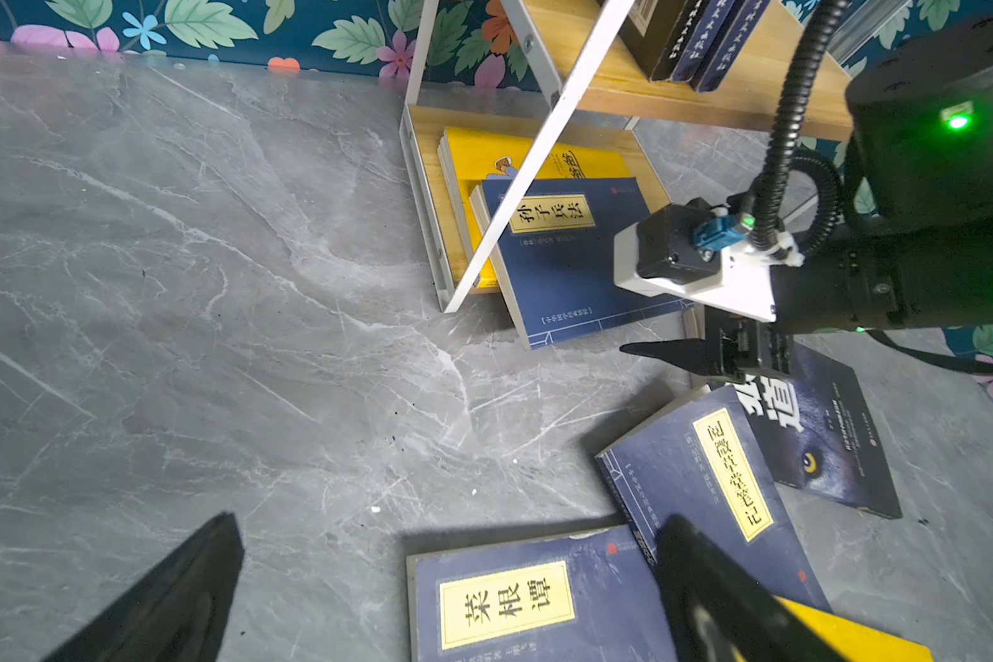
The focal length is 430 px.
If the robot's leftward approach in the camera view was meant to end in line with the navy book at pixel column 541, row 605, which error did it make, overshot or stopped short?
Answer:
overshot
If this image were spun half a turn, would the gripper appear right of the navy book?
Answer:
yes
